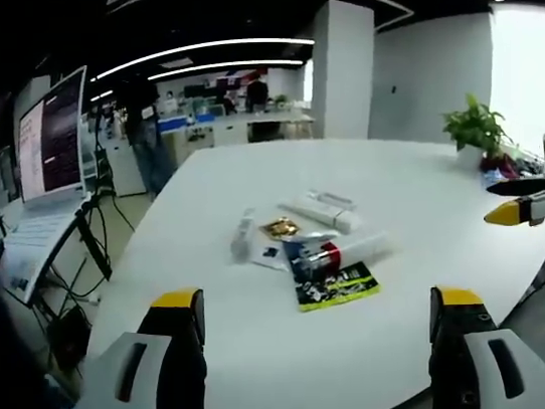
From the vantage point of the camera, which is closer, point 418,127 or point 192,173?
point 192,173

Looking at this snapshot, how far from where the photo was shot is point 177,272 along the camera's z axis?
31.7 cm

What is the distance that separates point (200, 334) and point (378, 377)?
0.196 meters

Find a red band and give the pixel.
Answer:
(331,255)

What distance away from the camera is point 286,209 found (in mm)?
481

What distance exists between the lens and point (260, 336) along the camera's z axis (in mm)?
219

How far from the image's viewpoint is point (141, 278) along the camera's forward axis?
0.985 feet

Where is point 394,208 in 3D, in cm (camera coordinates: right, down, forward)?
(28.8, 1.1, 44.7)

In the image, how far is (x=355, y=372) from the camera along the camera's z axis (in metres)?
0.161

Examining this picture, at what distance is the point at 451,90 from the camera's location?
1.595m

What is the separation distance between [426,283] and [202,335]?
31.4 cm

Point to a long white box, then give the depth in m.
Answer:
(320, 212), 0.417 m

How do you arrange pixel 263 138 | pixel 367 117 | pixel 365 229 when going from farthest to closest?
pixel 263 138, pixel 367 117, pixel 365 229

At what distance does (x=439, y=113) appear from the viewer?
74.07 inches

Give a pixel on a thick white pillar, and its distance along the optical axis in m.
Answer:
(341, 68), 2.266 m

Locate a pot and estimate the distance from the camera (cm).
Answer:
(470,157), 66.1 cm

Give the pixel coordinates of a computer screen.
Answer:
[55,134]

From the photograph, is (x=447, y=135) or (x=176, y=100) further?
(x=176, y=100)

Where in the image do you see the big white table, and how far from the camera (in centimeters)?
(441, 214), 40.3 centimeters

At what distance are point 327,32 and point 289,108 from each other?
8.988 feet

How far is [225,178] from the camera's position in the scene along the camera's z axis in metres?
0.678

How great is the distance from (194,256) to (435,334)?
36.0cm

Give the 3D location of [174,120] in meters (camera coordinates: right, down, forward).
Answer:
(-1.254, -1.010, 2.291)
